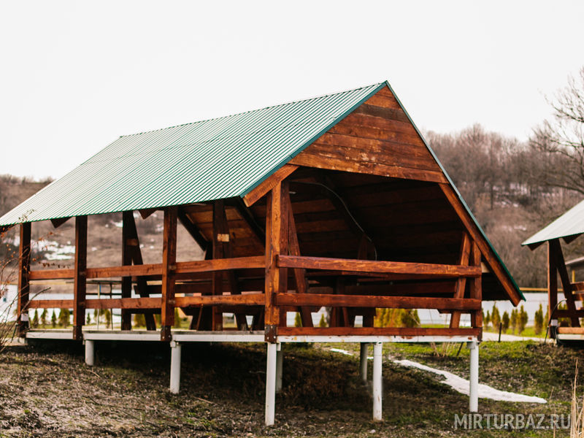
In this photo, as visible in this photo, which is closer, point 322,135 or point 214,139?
point 322,135

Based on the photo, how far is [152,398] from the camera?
13148mm

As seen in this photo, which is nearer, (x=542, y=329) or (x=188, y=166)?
(x=188, y=166)

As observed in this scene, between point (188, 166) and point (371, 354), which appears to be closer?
point (188, 166)

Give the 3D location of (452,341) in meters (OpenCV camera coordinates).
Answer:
(2.77, 2.10, 14.11)

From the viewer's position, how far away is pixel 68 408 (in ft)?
37.4

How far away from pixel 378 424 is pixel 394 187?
14.5ft

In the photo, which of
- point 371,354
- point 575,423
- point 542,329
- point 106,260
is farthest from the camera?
point 106,260

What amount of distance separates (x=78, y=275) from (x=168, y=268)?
258 cm

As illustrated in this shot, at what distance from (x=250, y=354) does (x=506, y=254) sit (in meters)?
46.4

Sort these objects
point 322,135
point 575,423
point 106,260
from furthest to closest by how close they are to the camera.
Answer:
point 106,260
point 322,135
point 575,423

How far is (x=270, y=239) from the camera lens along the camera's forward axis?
12039 millimetres

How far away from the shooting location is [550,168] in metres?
44.6

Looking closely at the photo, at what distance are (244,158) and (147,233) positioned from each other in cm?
5996

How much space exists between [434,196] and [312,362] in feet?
15.9

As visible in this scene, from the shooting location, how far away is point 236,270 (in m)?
16.2

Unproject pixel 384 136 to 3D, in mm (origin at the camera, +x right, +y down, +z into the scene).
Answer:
(1494, -1341, 13289)

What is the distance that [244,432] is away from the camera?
11672mm

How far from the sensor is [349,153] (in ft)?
42.2

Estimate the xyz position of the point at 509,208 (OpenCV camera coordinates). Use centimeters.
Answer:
(1977, -96, 7450)

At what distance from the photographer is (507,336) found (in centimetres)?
2591

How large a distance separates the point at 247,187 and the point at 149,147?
238 inches

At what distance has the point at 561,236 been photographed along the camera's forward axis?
18.3m
